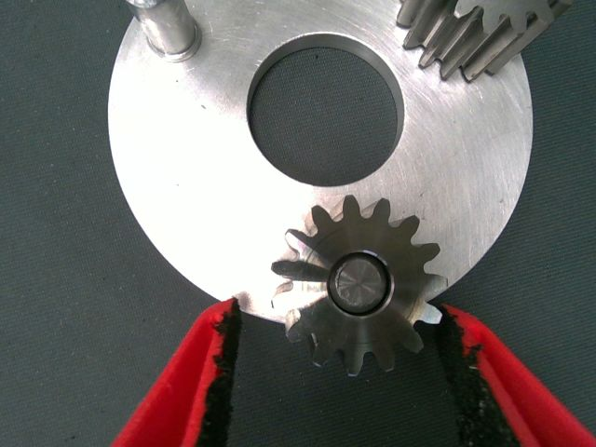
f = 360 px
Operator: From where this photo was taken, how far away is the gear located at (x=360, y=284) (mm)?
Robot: Looks like 88 millimetres.
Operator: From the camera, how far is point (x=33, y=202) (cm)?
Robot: Its depth is about 11.4 centimetres.
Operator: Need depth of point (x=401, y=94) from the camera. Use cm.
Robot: Estimated at 11.6 centimetres.
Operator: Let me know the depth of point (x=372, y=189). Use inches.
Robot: Depth: 4.4 inches.
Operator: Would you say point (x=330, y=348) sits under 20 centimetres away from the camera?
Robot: yes
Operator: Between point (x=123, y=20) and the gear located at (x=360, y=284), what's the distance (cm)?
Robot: About 11.6 centimetres.
